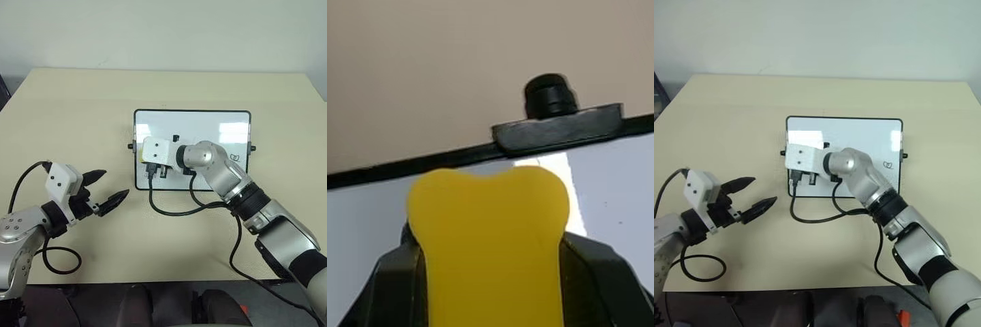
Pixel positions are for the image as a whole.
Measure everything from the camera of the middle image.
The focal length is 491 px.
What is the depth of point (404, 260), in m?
0.087
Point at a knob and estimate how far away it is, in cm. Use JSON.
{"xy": [550, 97], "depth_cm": 11.2}
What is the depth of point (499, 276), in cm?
9.1
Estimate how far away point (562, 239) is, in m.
0.093
